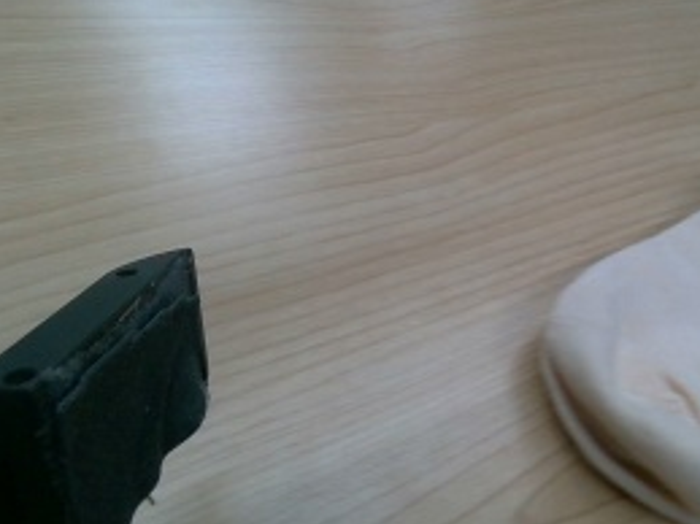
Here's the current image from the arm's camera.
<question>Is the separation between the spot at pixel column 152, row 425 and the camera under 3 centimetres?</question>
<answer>no</answer>
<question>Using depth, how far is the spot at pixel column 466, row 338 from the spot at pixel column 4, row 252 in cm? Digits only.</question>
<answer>12</answer>
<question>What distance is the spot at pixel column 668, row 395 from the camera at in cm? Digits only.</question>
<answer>14</answer>
